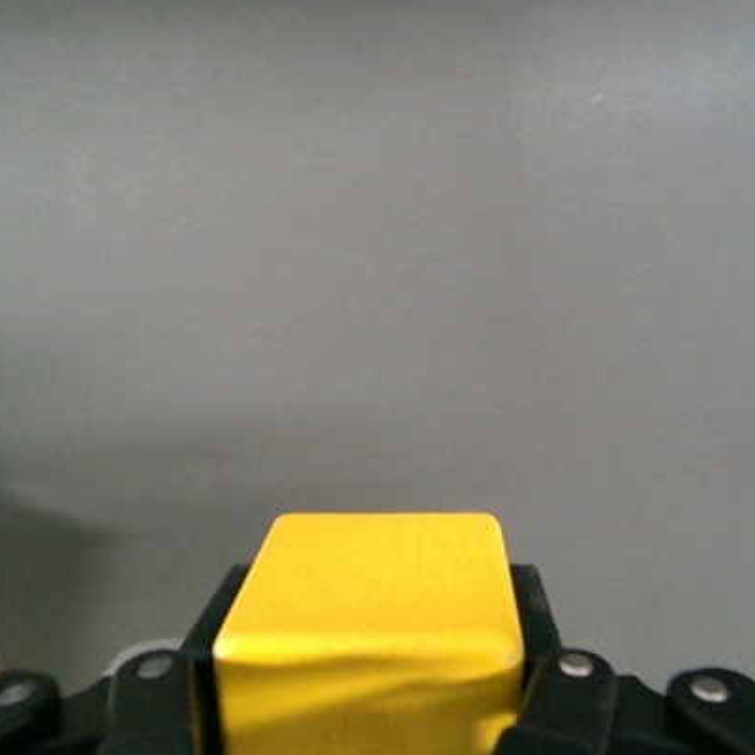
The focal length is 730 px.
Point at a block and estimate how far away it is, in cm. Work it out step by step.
Pixel: (370, 648)
Endpoints: (215, 658), (523, 658)
Span in pixels = 523 − 215 = 308 px
True span ≈ 4.9 cm
Distance = focal length × true span ÷ span in pixels = 730 × 4.9 ÷ 308 = 11.6 cm
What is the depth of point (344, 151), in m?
0.508
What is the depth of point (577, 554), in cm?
56.6
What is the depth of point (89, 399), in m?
0.551
